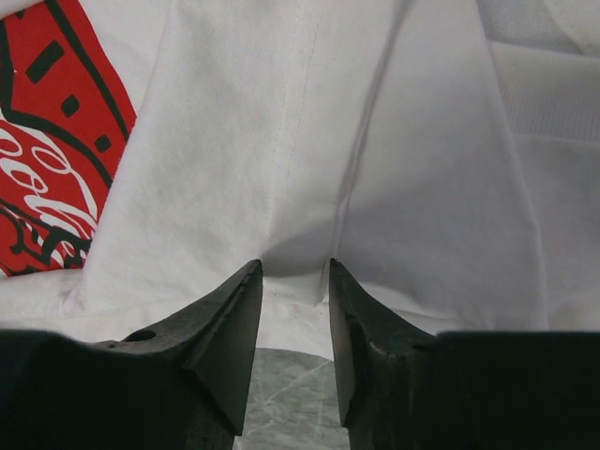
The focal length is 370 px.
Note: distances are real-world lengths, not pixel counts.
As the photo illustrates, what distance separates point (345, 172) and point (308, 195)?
17 mm

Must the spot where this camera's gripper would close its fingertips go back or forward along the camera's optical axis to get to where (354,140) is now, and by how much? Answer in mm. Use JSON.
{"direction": "back", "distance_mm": 32}

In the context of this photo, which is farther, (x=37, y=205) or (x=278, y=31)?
(x=37, y=205)

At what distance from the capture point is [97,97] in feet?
0.527

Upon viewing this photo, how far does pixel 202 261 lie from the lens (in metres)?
0.166

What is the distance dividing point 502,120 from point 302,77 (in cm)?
6.0

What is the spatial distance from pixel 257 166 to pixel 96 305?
13.4 cm

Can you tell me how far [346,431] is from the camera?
0.073 metres

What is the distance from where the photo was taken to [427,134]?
0.363 feet

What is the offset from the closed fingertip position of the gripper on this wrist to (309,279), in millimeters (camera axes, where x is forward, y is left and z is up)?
(6, -6, -5)

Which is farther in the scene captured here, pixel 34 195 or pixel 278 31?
pixel 34 195

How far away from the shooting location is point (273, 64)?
0.386 feet

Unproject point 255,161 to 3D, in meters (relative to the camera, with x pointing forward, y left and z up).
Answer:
(0.138, 0.020, 0.023)

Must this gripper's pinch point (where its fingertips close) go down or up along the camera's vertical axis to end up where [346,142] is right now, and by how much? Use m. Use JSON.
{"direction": "up", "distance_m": 0.044}

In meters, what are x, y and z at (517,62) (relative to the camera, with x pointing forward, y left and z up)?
(0.094, -0.054, 0.041)

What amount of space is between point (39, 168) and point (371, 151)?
194 millimetres

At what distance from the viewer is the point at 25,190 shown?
22.5cm

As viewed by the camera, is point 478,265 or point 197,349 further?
point 478,265

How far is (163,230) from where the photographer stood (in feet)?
0.526

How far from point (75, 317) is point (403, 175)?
24.7cm

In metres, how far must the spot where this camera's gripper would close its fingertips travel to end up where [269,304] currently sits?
0.035

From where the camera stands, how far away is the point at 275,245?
150 millimetres

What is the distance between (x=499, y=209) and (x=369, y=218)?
0.137ft

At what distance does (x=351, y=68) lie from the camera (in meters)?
0.107

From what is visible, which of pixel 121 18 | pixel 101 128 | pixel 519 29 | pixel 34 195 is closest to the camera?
pixel 519 29

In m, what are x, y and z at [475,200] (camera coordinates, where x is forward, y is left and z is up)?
(0.115, -0.053, 0.007)

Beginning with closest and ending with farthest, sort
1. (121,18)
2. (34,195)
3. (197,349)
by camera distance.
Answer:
1. (197,349)
2. (121,18)
3. (34,195)
